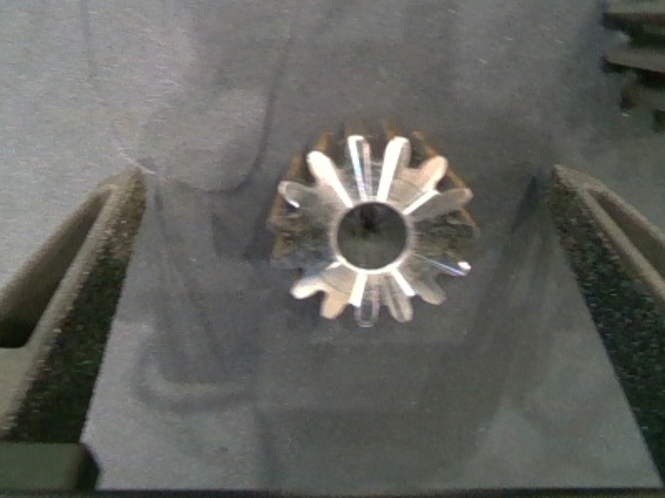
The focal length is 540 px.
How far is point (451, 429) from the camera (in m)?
0.154
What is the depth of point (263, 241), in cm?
13.7
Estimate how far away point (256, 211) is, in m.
0.134
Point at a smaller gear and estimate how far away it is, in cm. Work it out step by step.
Position in the image: (396, 231)
Edges: (277, 235), (471, 219)
Size in pixels = √((471 − 277)² + (235 − 219)²) = 195 px
Actual size ≈ 3.8 cm
Distance from the camera = focal length × actual size ÷ size in pixels = 540 × 3.8 ÷ 195 = 10.5 cm
